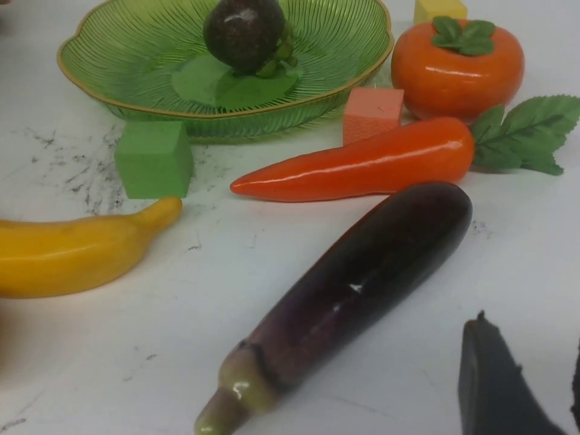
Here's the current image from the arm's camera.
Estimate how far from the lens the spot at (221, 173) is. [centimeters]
35.9 centimeters or so.

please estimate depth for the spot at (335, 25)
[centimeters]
About 46.0 centimeters.

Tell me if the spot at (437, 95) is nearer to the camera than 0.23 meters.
No

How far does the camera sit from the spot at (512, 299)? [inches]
That's 10.6 inches.

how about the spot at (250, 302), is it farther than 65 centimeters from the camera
No

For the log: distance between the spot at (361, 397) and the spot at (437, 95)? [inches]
Looks like 7.9 inches.

